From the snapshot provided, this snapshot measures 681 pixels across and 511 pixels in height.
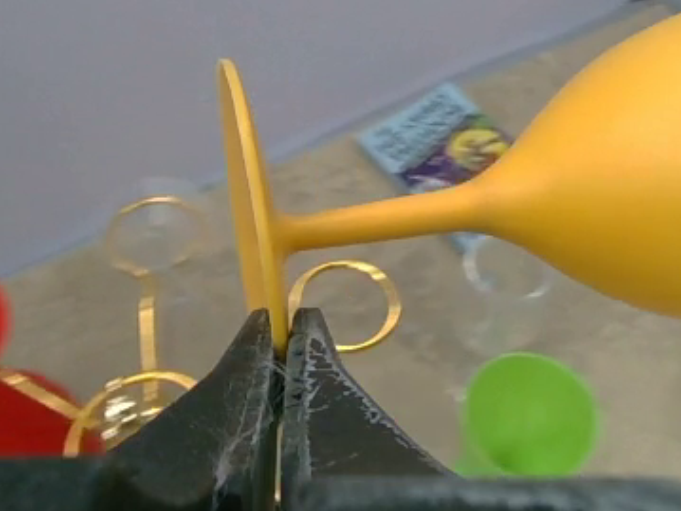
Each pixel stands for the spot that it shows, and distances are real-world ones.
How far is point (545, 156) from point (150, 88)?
0.578m

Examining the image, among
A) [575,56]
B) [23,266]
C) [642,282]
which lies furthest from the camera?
[575,56]

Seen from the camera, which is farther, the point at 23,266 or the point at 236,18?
the point at 23,266

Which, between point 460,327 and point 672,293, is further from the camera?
point 460,327

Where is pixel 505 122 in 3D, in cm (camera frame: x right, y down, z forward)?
(19.0, -15.3, 84.3)

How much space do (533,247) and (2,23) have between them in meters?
0.527

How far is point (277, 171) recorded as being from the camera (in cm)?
79.8

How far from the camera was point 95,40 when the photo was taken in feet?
1.991

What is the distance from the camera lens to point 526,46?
92.5cm

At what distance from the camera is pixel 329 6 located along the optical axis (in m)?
0.717

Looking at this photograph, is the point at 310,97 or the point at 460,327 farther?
the point at 310,97

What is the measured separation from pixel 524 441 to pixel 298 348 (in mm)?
460

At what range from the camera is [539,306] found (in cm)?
51.2

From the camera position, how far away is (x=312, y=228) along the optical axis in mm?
154

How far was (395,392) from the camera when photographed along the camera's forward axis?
25.72 inches

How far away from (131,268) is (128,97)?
354 mm

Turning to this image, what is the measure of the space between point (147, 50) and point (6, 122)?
0.134 meters

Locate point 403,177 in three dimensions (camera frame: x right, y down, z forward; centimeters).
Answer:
(6.5, -8.2, 77.1)

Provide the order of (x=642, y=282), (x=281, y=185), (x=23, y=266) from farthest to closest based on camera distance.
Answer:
(x=281, y=185) > (x=23, y=266) > (x=642, y=282)

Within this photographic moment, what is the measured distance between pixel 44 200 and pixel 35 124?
92 mm

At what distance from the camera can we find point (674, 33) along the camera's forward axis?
6.04 inches

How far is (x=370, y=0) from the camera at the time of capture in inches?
29.17

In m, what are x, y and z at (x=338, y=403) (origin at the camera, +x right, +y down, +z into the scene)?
(0.000, 0.019, 0.095)
